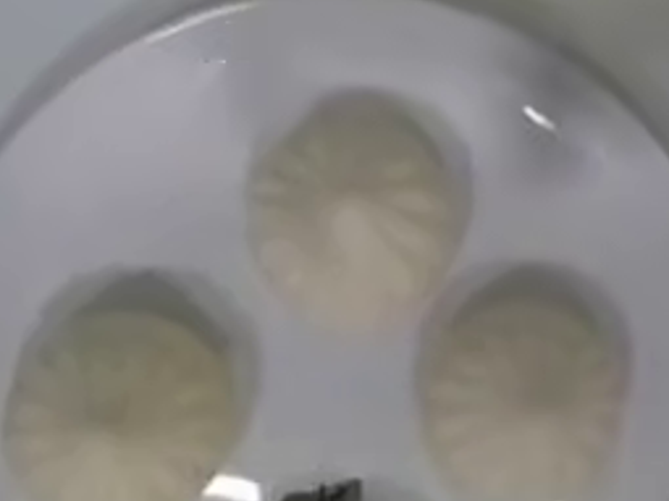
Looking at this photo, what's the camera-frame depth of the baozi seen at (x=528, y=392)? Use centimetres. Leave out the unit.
33.3

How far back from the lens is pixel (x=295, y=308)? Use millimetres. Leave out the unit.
341

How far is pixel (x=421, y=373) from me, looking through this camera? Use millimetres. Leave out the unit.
337

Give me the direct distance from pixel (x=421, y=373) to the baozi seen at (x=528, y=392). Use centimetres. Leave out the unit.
4.4

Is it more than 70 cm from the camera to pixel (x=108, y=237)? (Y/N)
N

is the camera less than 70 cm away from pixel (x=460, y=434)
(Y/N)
Y

